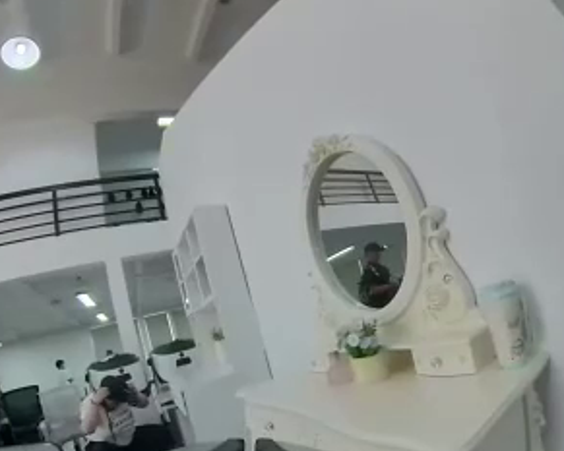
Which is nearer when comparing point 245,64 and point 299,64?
point 299,64

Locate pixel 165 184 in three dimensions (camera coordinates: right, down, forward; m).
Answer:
(-1.572, -0.603, 3.909)

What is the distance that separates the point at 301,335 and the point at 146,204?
376.1 cm

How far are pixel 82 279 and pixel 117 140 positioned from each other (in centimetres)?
263.5

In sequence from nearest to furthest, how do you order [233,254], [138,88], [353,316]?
[353,316] < [233,254] < [138,88]

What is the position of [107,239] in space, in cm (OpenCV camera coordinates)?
(-235.7, 9.5, 361.6)

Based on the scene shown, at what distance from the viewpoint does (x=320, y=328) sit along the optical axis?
118.0 centimetres

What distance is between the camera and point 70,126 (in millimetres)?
4350

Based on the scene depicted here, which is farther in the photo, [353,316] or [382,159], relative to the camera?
[353,316]

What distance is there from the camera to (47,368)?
3.733 meters

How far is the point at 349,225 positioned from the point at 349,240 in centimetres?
5.7

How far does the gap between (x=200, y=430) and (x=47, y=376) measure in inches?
176.54

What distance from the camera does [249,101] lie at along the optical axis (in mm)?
1660

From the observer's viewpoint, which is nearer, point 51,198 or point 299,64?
point 299,64

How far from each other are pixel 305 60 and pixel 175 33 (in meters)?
5.361

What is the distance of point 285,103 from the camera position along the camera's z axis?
1364 mm

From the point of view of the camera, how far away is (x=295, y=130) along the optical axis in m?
1.320

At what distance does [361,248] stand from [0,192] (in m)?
5.090

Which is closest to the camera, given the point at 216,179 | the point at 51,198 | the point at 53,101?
the point at 216,179

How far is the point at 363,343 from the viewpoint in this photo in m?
0.710

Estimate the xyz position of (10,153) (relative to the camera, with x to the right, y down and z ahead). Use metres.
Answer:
(-4.266, -1.432, 3.711)

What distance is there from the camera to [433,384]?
575 millimetres

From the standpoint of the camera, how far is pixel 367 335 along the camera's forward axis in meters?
0.745
